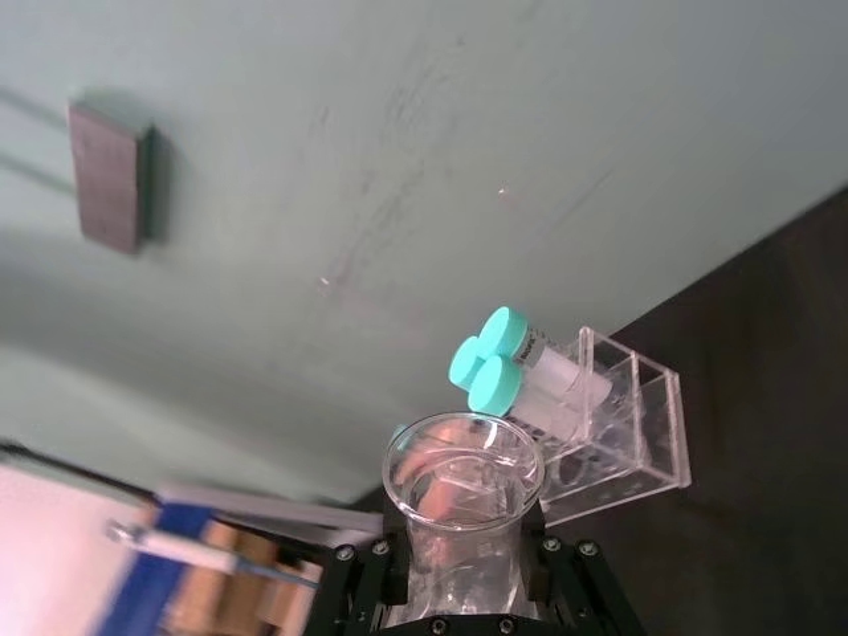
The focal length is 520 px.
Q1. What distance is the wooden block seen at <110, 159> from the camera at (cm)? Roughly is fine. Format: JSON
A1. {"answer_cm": 69}

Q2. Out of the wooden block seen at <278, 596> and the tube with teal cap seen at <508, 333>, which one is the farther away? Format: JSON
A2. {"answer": "wooden block"}

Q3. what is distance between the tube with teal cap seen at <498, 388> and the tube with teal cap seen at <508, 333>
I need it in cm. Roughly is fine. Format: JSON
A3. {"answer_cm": 4}

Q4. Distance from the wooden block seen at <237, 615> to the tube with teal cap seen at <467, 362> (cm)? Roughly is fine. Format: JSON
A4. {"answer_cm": 178}

